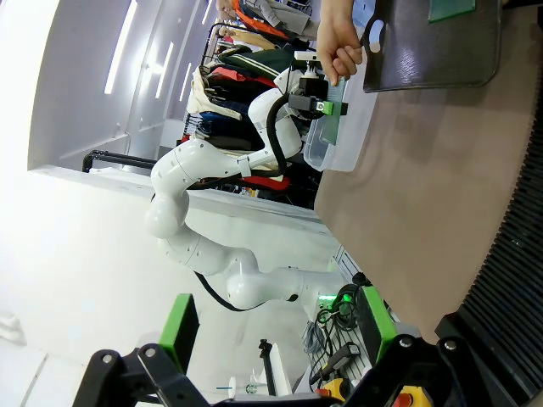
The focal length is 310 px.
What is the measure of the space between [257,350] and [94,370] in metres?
2.559

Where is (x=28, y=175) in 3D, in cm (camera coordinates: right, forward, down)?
(-170.8, 165.3, -24.3)

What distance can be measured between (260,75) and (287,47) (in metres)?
1.470

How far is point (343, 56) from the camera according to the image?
0.495 metres

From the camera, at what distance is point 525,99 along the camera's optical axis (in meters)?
0.299

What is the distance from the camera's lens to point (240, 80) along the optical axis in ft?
5.775

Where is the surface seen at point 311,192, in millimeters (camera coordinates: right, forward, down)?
(303, 2350, -130)

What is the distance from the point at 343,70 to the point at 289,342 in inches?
91.46

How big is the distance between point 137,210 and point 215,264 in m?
1.192

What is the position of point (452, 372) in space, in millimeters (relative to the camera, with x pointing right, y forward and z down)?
(60, 80, 54)

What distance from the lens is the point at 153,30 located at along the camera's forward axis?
3.394 m

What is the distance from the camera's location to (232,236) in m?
2.000

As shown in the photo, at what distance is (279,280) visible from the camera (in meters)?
0.970

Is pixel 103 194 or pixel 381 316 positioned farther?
pixel 103 194

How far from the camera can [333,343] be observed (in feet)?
3.102

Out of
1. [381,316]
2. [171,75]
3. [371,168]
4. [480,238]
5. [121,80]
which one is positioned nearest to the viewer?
[381,316]

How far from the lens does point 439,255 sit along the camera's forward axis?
1.462ft

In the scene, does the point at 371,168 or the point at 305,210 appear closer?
the point at 371,168

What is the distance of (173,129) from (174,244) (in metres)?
5.410

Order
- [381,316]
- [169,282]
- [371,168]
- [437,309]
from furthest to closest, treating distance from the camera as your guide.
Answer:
1. [169,282]
2. [371,168]
3. [437,309]
4. [381,316]

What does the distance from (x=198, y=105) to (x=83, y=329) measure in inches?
80.13

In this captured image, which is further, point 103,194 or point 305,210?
point 305,210

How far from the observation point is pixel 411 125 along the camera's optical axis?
0.588 m
